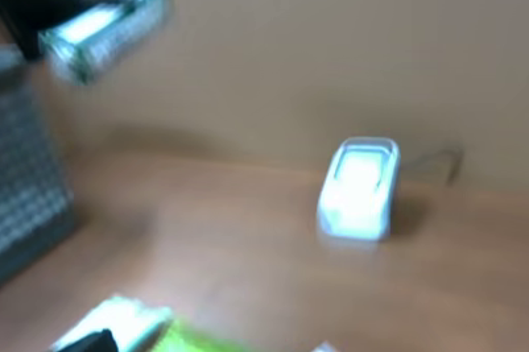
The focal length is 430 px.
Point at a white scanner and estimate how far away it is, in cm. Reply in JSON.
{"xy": [360, 182], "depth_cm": 59.3}
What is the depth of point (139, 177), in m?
0.860
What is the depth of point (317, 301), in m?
0.512
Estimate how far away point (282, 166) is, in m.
0.813
